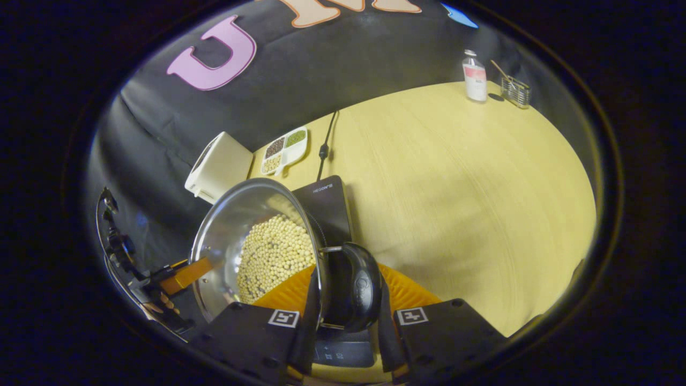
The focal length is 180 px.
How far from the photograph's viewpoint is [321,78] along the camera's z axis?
0.376 meters

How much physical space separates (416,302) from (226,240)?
0.302 metres

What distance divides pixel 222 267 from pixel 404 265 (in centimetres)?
29.3

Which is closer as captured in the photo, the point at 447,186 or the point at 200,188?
the point at 447,186

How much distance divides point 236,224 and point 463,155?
361mm

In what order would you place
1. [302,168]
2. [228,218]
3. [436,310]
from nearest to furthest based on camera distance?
[436,310], [228,218], [302,168]

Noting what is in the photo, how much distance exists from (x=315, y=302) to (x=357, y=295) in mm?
27

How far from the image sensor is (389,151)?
0.230 metres

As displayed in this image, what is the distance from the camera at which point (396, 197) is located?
7.50 inches

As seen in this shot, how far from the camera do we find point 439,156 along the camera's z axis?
7.54 inches

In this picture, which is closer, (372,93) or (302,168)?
(302,168)

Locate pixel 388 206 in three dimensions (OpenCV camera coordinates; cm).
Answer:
(5.0, 1.1, 18.9)

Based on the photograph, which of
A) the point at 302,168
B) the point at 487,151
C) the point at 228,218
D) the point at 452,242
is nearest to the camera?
the point at 452,242

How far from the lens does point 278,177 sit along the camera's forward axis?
0.328 meters

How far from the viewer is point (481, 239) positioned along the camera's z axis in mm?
124

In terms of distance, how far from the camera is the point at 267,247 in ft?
0.713

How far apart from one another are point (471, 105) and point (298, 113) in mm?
478

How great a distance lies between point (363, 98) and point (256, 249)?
0.498 metres

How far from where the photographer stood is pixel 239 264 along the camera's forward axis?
0.232 metres

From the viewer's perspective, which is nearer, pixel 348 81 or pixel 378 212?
pixel 378 212

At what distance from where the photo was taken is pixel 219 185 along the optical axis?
365mm

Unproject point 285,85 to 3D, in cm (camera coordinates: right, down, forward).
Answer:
(-16.8, -36.8, 37.8)

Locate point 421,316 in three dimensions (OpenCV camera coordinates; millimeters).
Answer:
(36, 63, 55)
